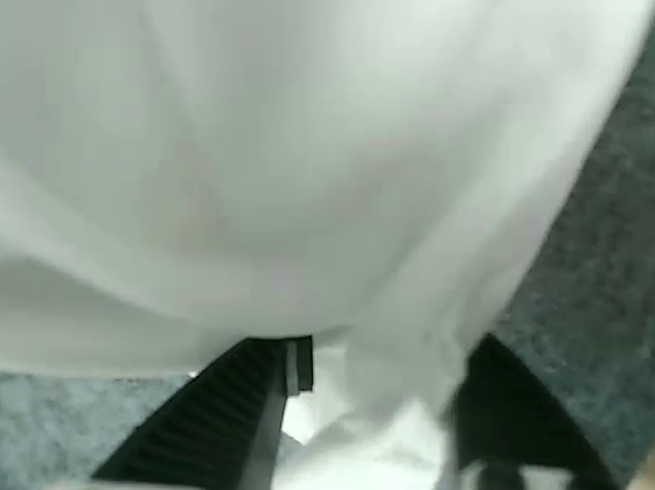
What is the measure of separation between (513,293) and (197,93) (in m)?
0.098

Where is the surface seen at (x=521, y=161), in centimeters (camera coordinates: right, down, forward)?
(4.9, -2.1, 13.3)

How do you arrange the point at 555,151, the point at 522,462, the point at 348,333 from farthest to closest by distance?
the point at 348,333
the point at 555,151
the point at 522,462

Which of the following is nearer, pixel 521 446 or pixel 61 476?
pixel 521 446

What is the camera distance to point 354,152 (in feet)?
0.445

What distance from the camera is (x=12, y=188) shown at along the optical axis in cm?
13.9

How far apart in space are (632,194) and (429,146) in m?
0.048

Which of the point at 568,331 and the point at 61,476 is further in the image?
the point at 61,476

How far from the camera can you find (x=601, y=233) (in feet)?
0.396

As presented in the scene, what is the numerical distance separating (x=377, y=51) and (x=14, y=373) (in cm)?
12.8

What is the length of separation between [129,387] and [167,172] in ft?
0.213

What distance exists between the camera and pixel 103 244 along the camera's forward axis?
0.146 m

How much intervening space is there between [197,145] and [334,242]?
45mm

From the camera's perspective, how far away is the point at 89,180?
0.142m

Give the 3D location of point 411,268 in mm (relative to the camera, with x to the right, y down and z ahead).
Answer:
(23, 7, 145)

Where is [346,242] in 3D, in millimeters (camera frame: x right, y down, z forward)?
(5, -1, 146)

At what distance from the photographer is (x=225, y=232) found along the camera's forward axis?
14.7 cm

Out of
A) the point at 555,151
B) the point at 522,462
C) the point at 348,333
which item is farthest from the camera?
the point at 348,333

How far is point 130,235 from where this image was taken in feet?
0.480

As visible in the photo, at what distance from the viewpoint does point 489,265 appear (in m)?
0.142

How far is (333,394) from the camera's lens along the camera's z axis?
14.5cm

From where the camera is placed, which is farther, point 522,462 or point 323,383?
point 323,383

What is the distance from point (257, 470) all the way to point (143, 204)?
76mm
